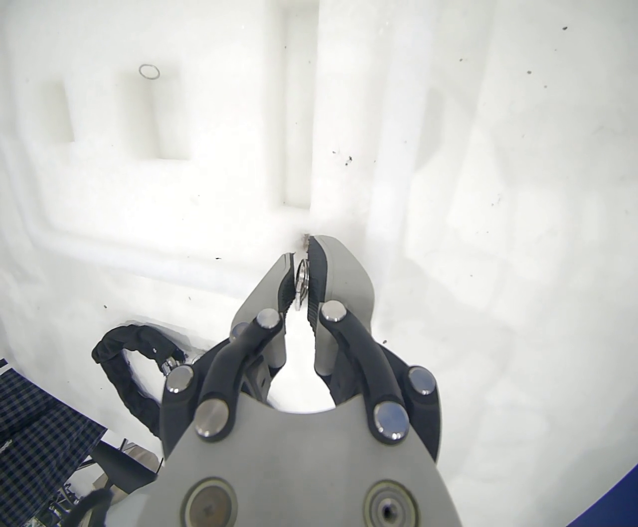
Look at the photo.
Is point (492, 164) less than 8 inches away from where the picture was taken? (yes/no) Yes
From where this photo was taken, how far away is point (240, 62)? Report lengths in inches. 4.4
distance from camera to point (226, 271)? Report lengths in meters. 0.150
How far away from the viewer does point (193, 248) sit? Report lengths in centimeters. 15.5
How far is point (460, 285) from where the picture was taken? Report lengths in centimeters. 14.9
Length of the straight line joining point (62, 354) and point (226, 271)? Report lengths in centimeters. 41.5
